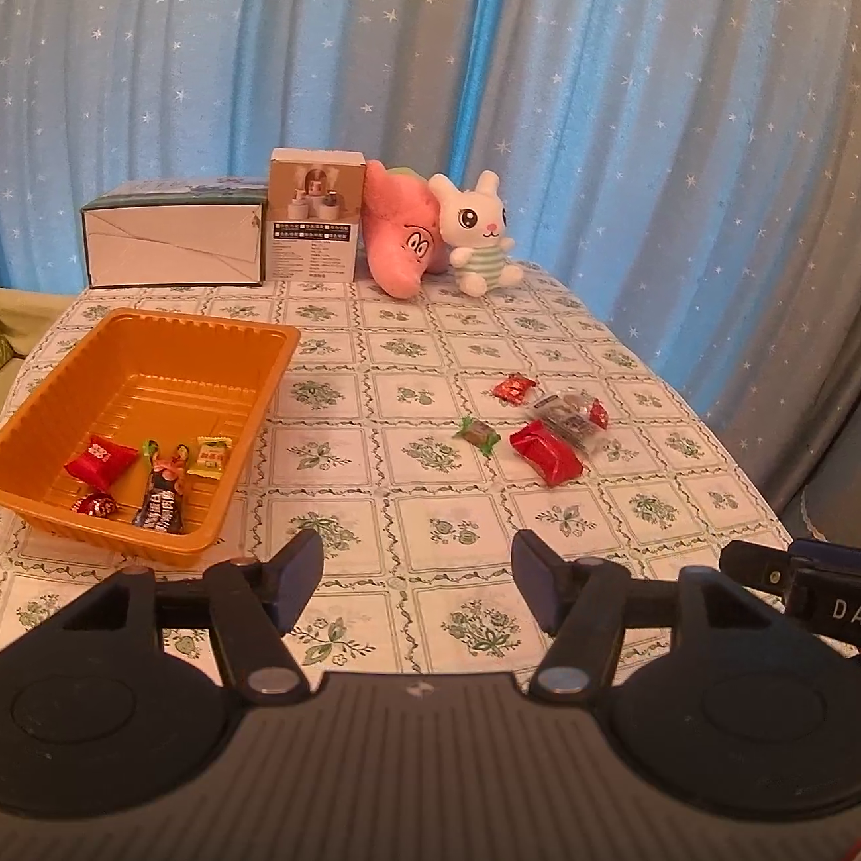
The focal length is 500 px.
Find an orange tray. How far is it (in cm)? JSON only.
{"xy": [273, 385], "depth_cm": 38.4}
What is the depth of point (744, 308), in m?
1.002
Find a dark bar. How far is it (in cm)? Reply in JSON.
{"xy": [162, 507], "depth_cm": 31.8}
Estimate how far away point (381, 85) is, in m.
0.752
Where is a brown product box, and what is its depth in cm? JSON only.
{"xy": [316, 212], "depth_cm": 63.4}
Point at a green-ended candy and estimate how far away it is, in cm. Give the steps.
Position in the image: (477, 434)
Edges: (460, 422), (495, 446)
Size in the image = √((495 − 460)² + (446 − 422)²) = 42 px
True size ≈ 4.0 cm
Depth = focal length × true size ÷ size in the image = 500 × 4.0 ÷ 42 = 47.6 cm
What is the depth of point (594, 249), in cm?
95.6
